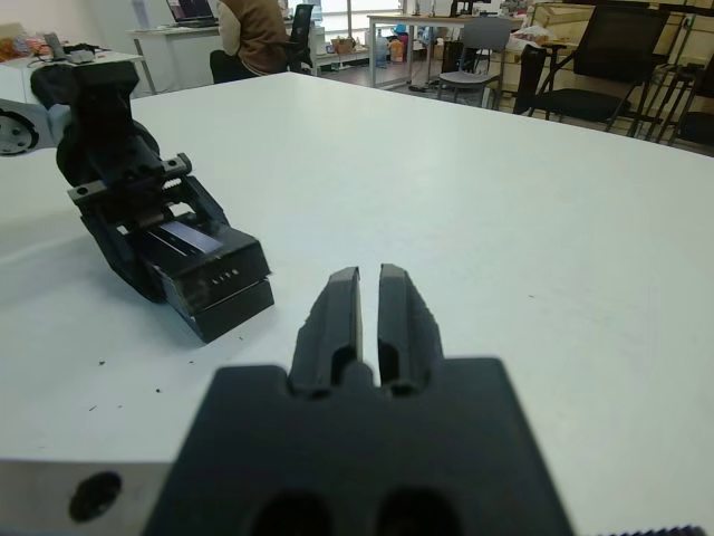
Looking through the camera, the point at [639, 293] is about 20.4cm away.
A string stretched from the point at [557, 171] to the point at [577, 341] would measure 26.0cm.
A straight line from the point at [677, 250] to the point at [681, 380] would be 13.5cm long.
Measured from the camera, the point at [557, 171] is 36.2cm away.
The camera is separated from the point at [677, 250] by 24.1cm.
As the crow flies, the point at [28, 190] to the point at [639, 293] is 57.0cm.
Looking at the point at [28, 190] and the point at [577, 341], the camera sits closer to the point at [577, 341].
